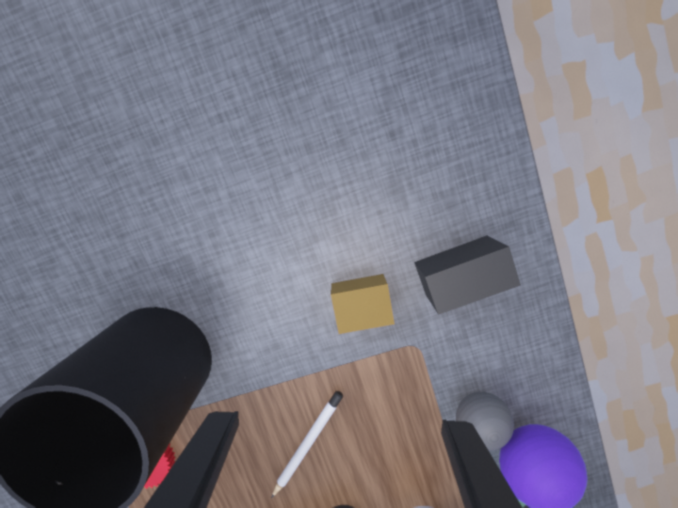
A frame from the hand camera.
Q: Judging from the image, how far is the block seen at column 362, row 304 from pixel column 471, row 47, in centimetres? Just the number.
A: 17.8
Q: Give me the range from the camera to the block seen at column 362, row 304. Answer in centimetres. Just the number.
A: 26.8
Q: need distance the ball seen at column 487, row 418 to the pen seen at column 308, row 440
Answer in centimetres. Just the number.
A: 13.4
Q: Along the viewing direction, how far away is the mug seen at column 88, row 436, in centimetres? Just the number.
A: 25.8
